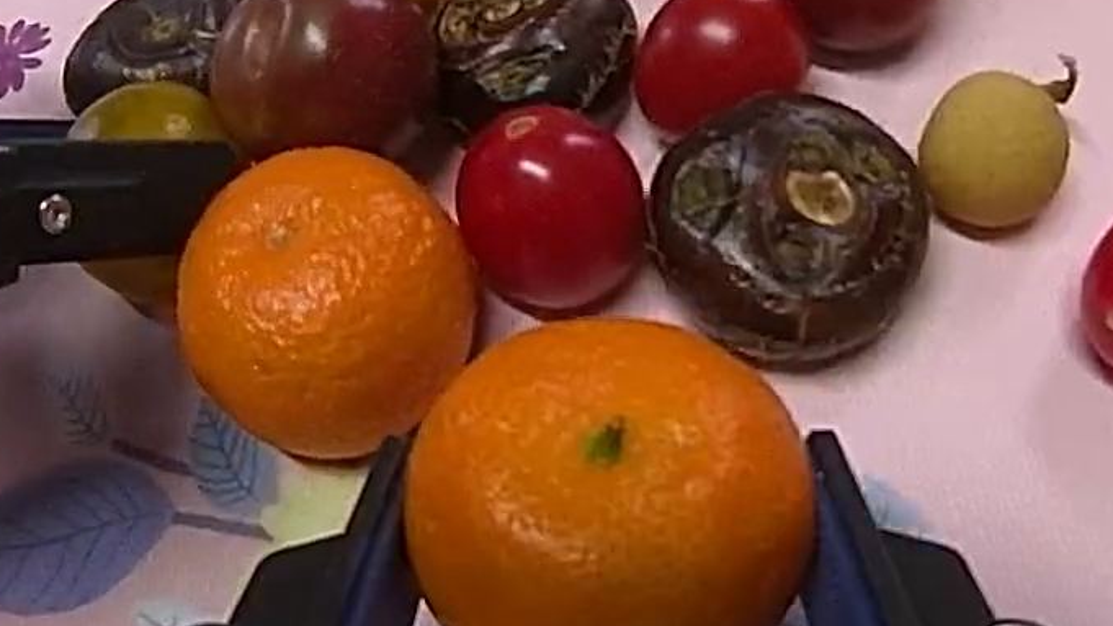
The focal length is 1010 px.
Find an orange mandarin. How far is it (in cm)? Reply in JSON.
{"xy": [612, 514], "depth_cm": 9.1}
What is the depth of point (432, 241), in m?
0.142
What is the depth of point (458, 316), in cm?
14.3
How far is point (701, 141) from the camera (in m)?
0.154
